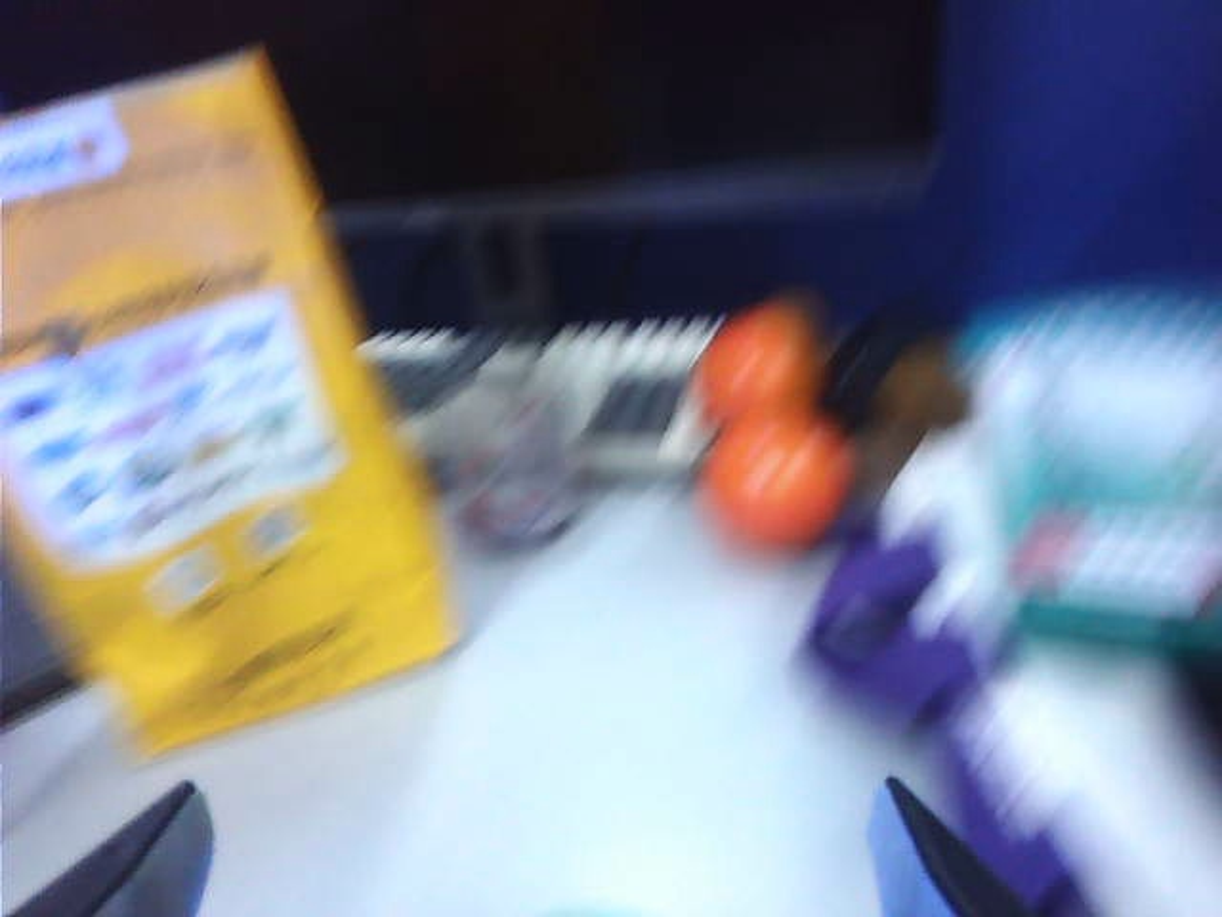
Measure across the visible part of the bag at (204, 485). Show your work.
True size ≈ 28.0 cm
Edges: (62, 104), (290, 712)
Apparent size = √((290 − 62)² + (712 − 104)²) = 649 px
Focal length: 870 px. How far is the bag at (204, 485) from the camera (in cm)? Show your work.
Depth = focal length × true size / apparent size = 870 × 28.0 / 649 = 37.5 cm
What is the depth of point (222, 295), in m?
0.34
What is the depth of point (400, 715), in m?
0.42
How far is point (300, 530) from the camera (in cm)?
39.0
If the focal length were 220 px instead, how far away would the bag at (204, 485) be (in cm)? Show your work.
Depth = focal length × true size / apparent size = 220 × 28.0 / 649 = 9.5 cm
